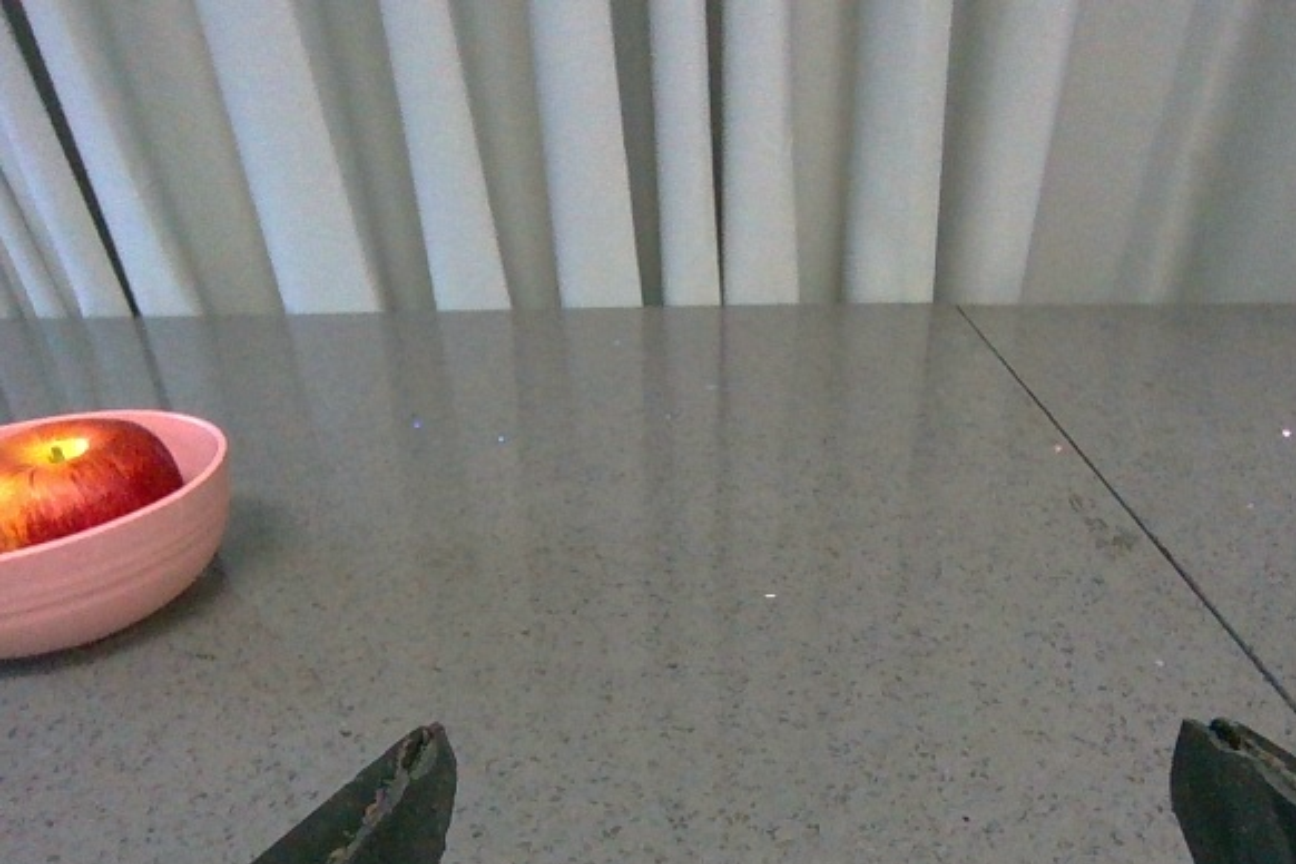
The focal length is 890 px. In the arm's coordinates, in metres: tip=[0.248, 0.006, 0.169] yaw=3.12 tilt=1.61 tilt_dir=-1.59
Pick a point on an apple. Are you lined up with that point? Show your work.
Apple: pixel (72, 473)
Going straight down, the gripper lands: below the image
Gap right in the image ≈ -0.253 m
Gap up in the image ≈ 0.226 m
Image right, in the arm's axes = (cos(yaw), sin(yaw)) = (cos(3.12), sin(3.12)) = (-1.000, 0.022)
Image up, in the arm's axes = (-sin(yaw), cos(yaw)) = (-0.022, -1.000)
Move = gap right * image right + gap up * image up = -0.253 * (-1.000, 0.022) + 0.226 * (-0.022, -1.000) = (0.248, -0.232) m
Target = tip + move = (0.248, 0.006) + (0.248, -0.232) = (0.496, -0.226) m
Distance to move = sqrt(0.248^2 + (-0.232)^2) = 0.340 m
Lined up (within 0.02 m)? 0.340 >= 0.02, so no
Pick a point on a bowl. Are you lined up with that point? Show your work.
Bowl: pixel (76, 588)
Going straight down, the gripper lands: below the image
Gap right in the image ≈ -0.225 m
Gap up in the image ≈ 0.174 m
Image right, in the arm's axes = (cos(yaw), sin(yaw)) = (cos(3.12), sin(3.12)) = (-1.000, 0.022)
Image up, in the arm's axes = (-sin(yaw), cos(yaw)) = (-0.022, -1.000)
Move = gap right * image right + gap up * image up = -0.225 * (-1.000, 0.022) + 0.174 * (-0.022, -1.000) = (0.221, -0.179) m
Target = tip + move = (0.248, 0.006) + (0.221, -0.179) = (0.469, -0.173) m
Distance to move = sqrt(0.221^2 + (-0.179)^2) = 0.284 m
Lined up (within 0.02 m)? 0.284 >= 0.02, so no
